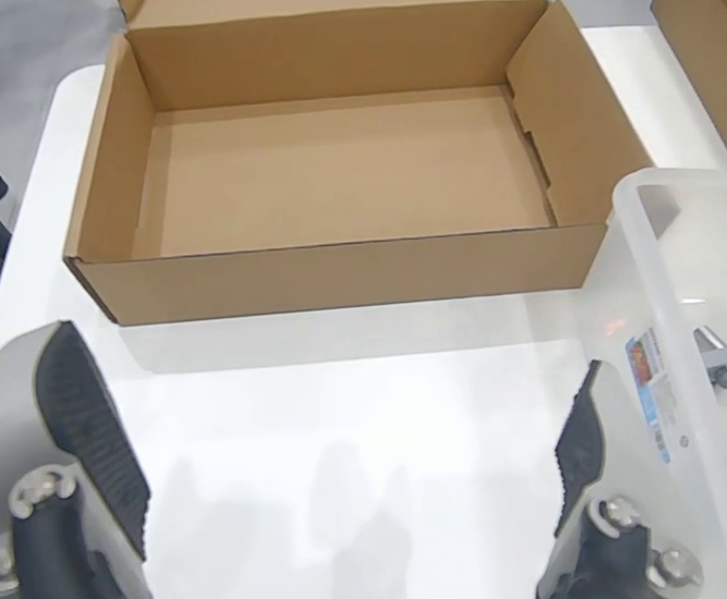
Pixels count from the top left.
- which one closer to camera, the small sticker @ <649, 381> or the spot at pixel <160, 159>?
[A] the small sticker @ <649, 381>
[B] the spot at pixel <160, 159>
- A
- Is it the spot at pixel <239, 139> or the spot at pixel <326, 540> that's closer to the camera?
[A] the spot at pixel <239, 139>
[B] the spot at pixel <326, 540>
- B
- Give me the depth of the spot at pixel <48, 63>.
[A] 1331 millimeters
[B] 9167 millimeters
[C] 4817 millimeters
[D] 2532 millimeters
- A
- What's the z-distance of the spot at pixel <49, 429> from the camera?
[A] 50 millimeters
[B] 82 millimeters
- B
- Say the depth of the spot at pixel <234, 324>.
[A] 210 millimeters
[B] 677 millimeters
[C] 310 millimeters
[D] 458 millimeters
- C
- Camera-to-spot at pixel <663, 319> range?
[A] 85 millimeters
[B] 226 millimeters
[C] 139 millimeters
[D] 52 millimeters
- B
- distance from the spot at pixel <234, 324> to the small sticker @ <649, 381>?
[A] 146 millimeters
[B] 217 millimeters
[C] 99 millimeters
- B
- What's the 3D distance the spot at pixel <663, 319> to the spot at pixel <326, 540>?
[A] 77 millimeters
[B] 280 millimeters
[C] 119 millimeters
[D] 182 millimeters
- D
